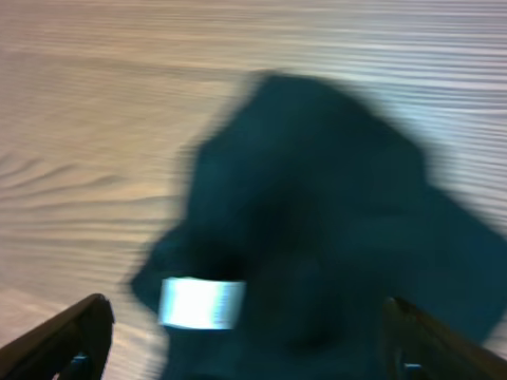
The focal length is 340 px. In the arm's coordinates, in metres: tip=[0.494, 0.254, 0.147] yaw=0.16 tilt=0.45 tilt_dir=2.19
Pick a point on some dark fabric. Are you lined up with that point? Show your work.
Dark fabric: at (318, 221)
Spot straight below the gripper: (289, 232)
Error right in the picture ≈ 0.021 m
Error up in the picture ≈ 0.009 m
Picture right, in the arm's axes = (cos(yaw), sin(yaw)) = (cos(0.16), sin(0.16)) = (0.987, 0.159)
Picture up, in the arm's axes = (-sin(yaw), cos(yaw)) = (-0.159, 0.987)
Move = error right · picture right + error up · picture up = 0.021 · (0.987, 0.159) + 0.009 · (-0.159, 0.987) = (0.019, 0.012) m
Goal = tip + move = (0.494, 0.254) + (0.019, 0.012) = (0.513, 0.266) m
Distance to move = √(0.019² + 0.012²) = 0.022 m
Lined up (within 0.02 m)? 0.022 ≥ 0.02, so no
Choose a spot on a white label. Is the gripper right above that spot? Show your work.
White label: at (201, 302)
Spot straight below the gripper: (289, 232)
Error right in the picture ≈ -0.065 m
Error up in the picture ≈ -0.055 m
Picture right, in the arm's axes = (cos(yaw), sin(yaw)) = (cos(0.16), sin(0.16)) = (0.987, 0.159)
Picture up, in the arm's axes = (-sin(yaw), cos(yaw)) = (-0.159, 0.987)
Move = error right · picture right + error up · picture up = -0.065 · (0.987, 0.159) + (-0.055) · (-0.159, 0.987) = (-0.055, -0.065) m
Goal = tip + move = (0.494, 0.254) + (-0.055, -0.065) = (0.439, 0.189) m
Distance to move = √((-0.055)² + (-0.065)²) = 0.085 m
Lined up (within 0.02 m)? 0.085 ≥ 0.02, so no
